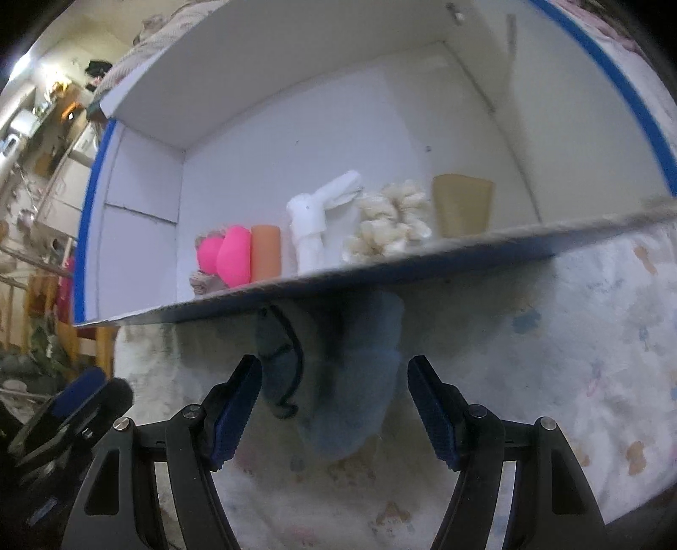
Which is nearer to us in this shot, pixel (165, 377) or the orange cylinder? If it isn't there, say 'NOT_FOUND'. orange cylinder
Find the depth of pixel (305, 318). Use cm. 11.8
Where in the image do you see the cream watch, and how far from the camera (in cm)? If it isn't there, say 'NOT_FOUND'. NOT_FOUND
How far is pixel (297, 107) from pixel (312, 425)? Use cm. 25.0
